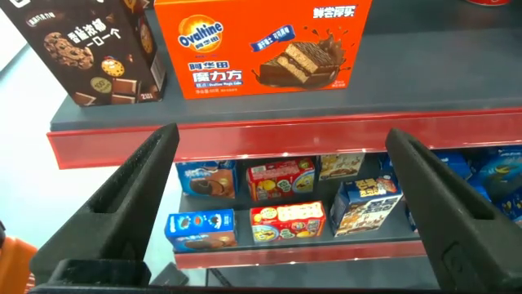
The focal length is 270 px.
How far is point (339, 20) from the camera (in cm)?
21.1
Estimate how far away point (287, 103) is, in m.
0.25
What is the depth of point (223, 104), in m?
0.26
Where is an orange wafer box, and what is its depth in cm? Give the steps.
Pixel: (261, 45)
Endpoints: (168, 49), (356, 49)
Apparent size = 356 - 168 = 188 px
Real size ≈ 16.3 cm
Distance = focal length * real size / apparent size = 270 * 16.3 / 188 = 23.4 cm
